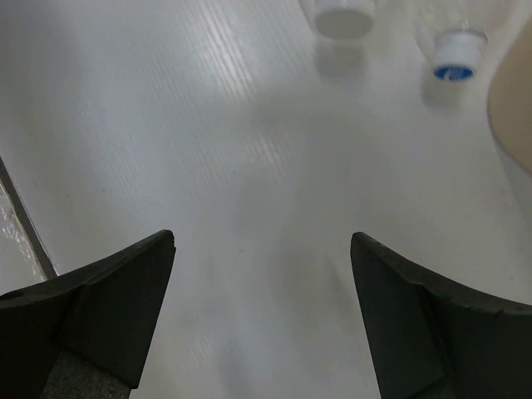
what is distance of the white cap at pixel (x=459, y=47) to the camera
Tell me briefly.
Roughly 21.4 centimeters from the viewpoint.
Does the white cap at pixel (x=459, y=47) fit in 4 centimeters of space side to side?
Yep
